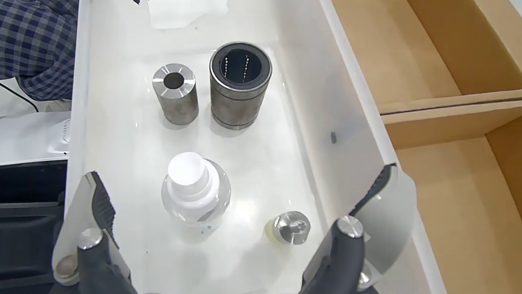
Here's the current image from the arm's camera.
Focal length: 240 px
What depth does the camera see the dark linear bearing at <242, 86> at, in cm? That's 18.4 centimetres.
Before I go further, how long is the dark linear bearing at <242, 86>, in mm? About 80 millimetres, I think.
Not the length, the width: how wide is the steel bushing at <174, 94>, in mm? I'd estimate 35 millimetres.
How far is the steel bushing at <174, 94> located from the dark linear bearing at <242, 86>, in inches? Roughly 2.4 inches in a straight line.
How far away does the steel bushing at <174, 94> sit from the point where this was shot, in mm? 203 millimetres from the camera.
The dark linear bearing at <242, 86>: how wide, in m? The dark linear bearing at <242, 86>: about 0.047 metres.
